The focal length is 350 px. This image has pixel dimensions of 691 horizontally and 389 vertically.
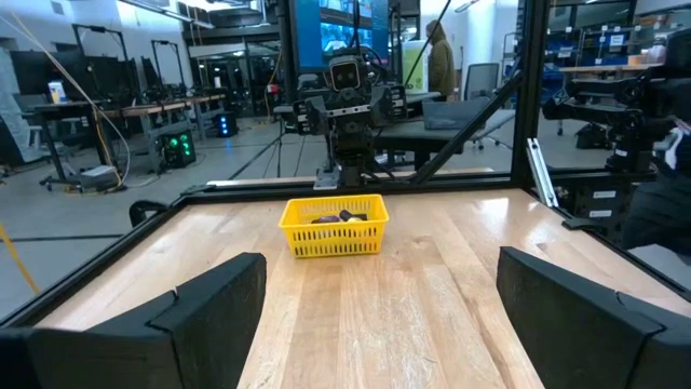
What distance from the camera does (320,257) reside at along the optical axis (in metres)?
0.504

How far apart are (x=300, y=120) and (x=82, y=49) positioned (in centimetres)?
453.1

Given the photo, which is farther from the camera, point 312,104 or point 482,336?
point 312,104

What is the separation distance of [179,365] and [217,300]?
0.049ft

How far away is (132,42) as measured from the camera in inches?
177.42

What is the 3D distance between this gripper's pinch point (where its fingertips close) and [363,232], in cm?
37.7

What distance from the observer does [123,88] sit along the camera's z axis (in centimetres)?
413.8

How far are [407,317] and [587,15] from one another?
5746 mm

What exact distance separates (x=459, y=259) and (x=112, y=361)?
470 mm

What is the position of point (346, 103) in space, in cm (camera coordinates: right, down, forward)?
(-0.4, -15.3, 56.6)

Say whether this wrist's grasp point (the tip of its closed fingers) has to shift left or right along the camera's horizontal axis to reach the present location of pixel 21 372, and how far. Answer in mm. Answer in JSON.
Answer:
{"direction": "left", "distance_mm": 45}

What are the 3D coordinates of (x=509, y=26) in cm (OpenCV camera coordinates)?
(200.9, -214.4, 433.2)

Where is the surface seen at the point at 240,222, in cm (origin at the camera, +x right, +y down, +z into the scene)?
(-19.9, 4.4, 64.4)

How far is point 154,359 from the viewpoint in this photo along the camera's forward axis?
0.055 metres

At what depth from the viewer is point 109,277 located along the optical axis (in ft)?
1.590

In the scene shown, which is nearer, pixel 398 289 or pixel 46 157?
pixel 398 289

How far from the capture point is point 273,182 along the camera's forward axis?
0.841m

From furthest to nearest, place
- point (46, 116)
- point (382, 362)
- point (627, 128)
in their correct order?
1. point (46, 116)
2. point (627, 128)
3. point (382, 362)

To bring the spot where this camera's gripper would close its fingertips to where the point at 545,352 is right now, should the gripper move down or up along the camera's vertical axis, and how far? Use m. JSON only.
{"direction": "down", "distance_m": 0.018}

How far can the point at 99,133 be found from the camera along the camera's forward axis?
12.713 ft

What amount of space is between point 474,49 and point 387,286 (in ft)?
15.321

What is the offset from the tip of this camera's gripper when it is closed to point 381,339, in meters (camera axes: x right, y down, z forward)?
(0.023, 0.120, 0.233)

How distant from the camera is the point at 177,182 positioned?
3.697 meters

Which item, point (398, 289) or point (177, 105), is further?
point (177, 105)

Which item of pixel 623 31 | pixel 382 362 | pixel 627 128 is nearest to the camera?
pixel 382 362

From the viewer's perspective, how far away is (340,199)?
1.902 feet

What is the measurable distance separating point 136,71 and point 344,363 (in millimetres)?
5086
